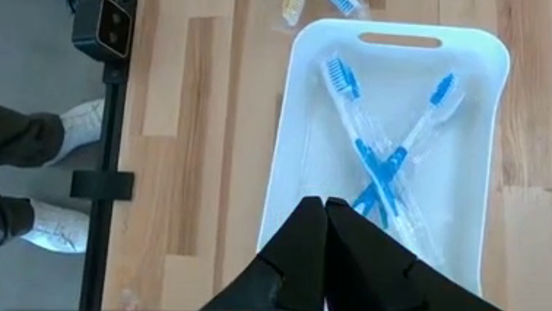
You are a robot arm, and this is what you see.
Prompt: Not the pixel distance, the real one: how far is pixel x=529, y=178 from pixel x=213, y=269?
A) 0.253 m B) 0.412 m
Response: A

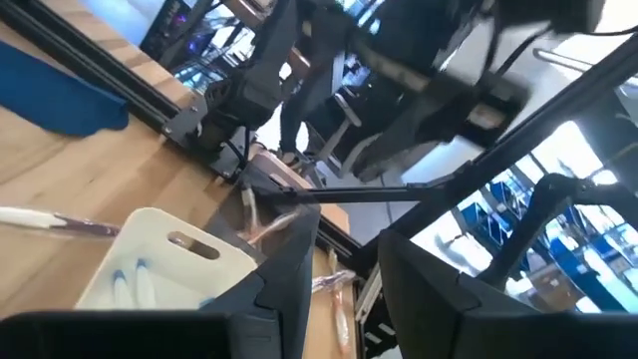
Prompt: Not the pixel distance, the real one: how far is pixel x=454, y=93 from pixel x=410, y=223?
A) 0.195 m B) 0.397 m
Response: B

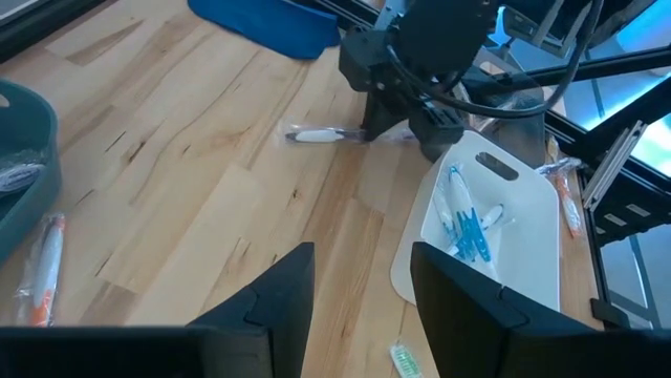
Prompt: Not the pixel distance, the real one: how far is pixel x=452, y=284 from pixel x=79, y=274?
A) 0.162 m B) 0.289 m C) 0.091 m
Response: B

